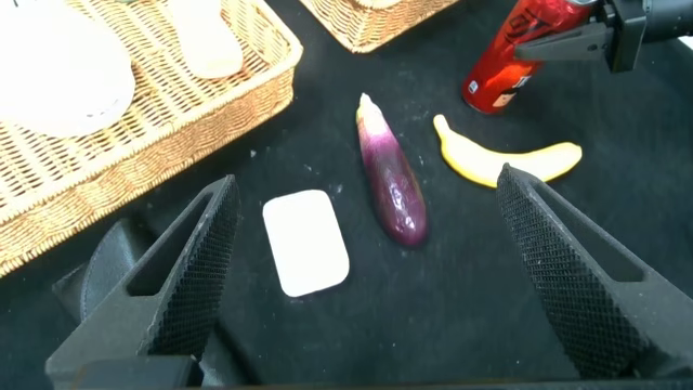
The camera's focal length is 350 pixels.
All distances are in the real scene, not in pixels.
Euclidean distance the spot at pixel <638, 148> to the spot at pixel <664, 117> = 9 centimeters
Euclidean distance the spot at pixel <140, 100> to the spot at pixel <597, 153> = 53 centimeters
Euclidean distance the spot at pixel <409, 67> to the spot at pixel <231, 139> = 24 centimeters
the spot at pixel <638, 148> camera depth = 46 centimeters
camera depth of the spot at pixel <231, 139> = 34 centimeters
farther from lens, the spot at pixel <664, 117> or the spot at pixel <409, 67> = the spot at pixel <664, 117>
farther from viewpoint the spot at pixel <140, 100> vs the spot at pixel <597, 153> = the spot at pixel <597, 153>
